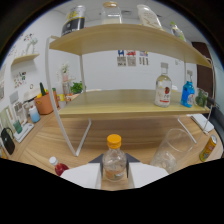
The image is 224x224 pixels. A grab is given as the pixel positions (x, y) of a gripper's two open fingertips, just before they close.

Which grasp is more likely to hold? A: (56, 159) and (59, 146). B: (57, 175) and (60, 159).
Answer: B

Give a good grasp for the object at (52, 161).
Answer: [[53, 172], [64, 162]]

